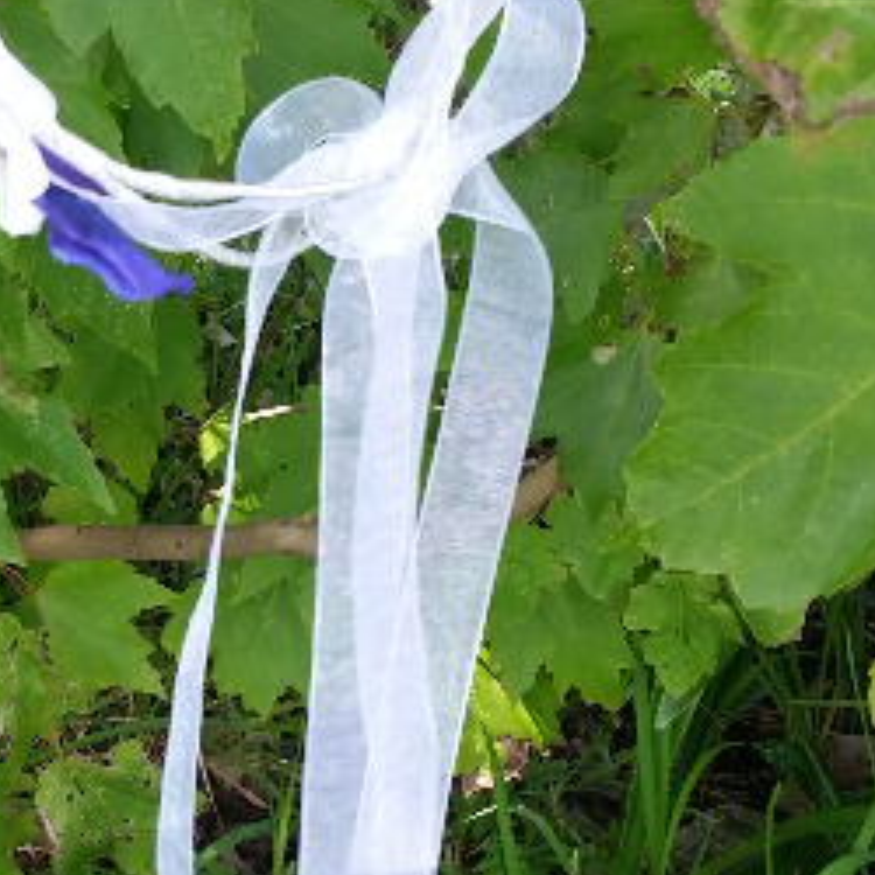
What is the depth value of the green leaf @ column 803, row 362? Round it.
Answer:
roughly 89 centimeters
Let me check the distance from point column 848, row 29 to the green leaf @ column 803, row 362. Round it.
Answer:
roughly 11 centimeters
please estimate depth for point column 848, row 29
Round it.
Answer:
roughly 80 centimeters
